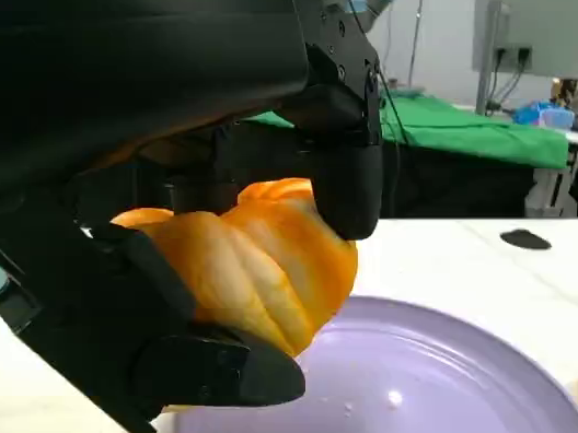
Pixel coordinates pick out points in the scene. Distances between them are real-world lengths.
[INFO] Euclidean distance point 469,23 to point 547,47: 1.007 m.
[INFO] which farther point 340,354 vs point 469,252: Point 469,252.
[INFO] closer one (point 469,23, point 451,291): Point 451,291.
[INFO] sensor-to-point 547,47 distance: 1.107 m.
